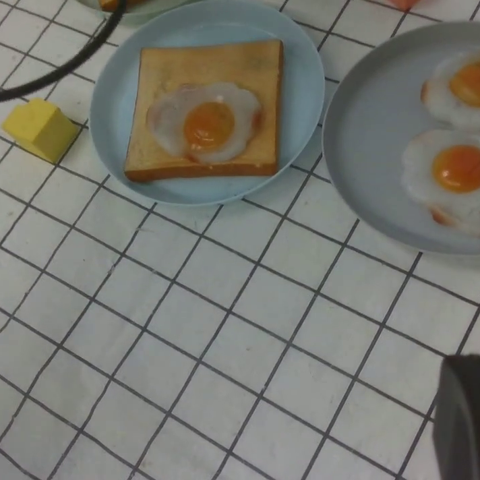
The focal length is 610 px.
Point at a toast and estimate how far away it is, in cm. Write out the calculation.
Position in the image: (247, 65)
Opposite edges: (134, 114), (279, 107)
Size in the image = √((279 - 134)² + (114 - 107)²) = 145 px
True size ≈ 11.5 cm
Depth = focal length · true size / size in the image = 610 · 11.5 / 145 = 48.4 cm
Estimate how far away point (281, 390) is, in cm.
39.9
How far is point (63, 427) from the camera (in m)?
0.420
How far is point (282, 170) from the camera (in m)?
0.435
